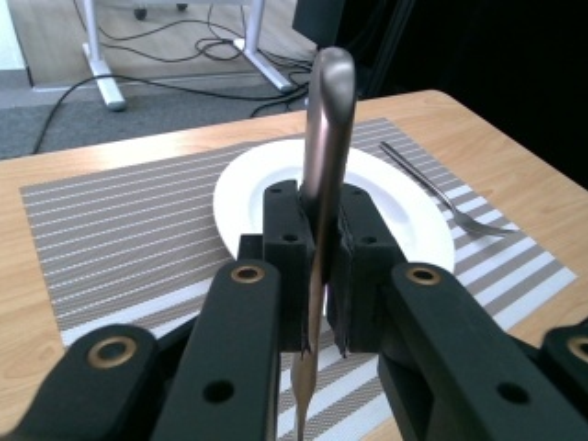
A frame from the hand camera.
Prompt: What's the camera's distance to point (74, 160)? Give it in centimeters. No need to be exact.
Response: around 37 centimeters

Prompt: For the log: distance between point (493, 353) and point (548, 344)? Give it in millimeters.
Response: around 12 millimeters

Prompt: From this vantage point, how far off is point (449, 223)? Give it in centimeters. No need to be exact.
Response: around 43 centimeters

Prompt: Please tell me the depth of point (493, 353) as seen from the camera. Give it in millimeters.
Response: around 56 millimeters

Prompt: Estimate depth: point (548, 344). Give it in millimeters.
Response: around 62 millimeters

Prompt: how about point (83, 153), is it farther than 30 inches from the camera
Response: no

